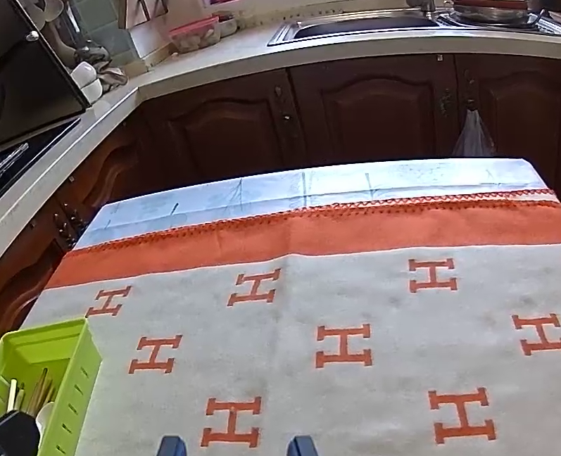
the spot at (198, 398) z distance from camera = 32.5 cm.
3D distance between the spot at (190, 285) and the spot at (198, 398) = 14.8 cm.
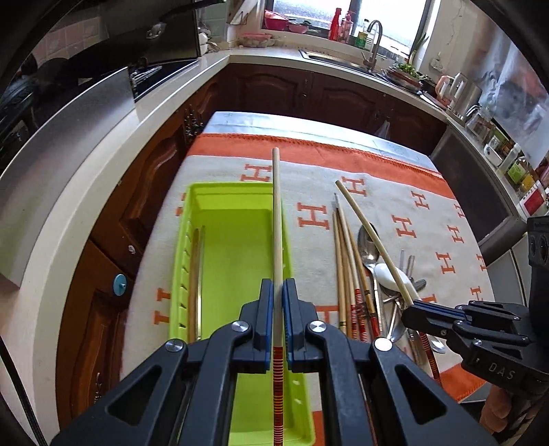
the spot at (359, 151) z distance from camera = 42.7 cm.
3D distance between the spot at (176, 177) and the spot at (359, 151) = 38.4 cm.
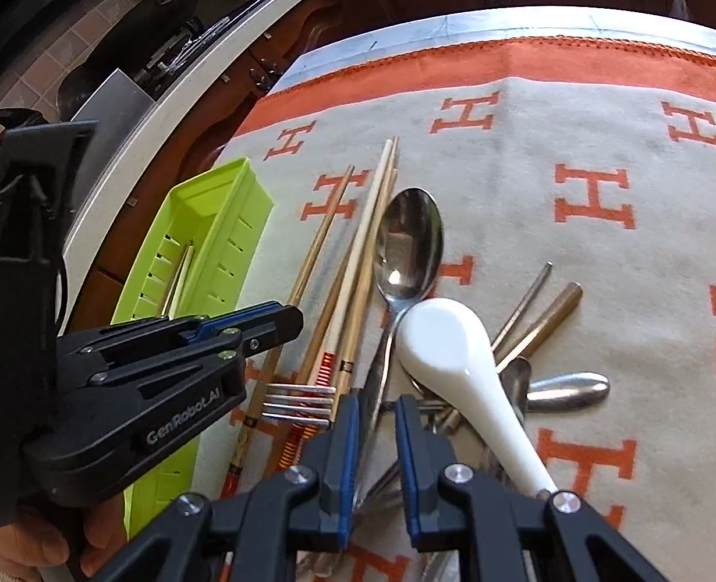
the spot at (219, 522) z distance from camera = 6.4 cm.
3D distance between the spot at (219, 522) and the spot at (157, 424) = 3.9 cm.
